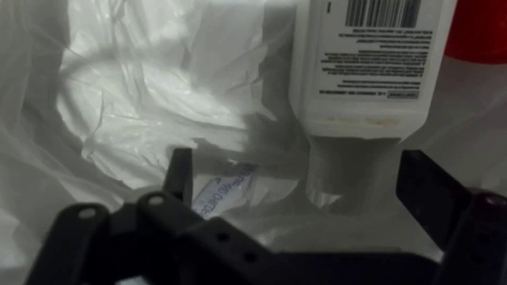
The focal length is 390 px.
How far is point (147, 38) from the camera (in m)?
0.177
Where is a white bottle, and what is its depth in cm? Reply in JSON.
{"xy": [369, 55], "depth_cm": 15.1}
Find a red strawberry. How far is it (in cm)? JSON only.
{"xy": [500, 13], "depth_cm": 14.2}
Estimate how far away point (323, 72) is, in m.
0.153
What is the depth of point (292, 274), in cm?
7.7
